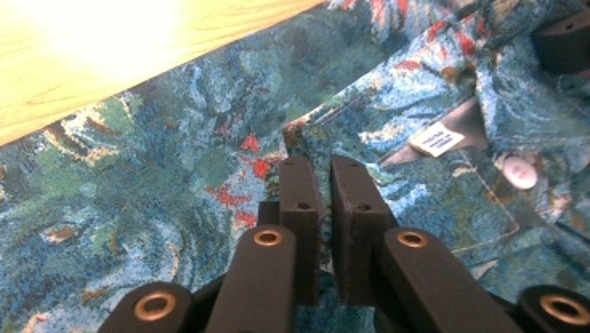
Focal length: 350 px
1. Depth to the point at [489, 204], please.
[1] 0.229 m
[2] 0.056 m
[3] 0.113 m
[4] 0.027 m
[3]
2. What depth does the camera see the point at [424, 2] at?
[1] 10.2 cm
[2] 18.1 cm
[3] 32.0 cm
[2]
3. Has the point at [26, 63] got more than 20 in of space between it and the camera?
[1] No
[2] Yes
[1]
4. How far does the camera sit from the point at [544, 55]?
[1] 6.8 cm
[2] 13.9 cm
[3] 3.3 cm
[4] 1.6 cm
[2]
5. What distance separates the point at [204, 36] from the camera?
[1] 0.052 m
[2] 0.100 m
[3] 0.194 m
[3]
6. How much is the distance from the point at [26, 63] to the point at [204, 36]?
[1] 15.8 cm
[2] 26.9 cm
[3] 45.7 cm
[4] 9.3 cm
[4]
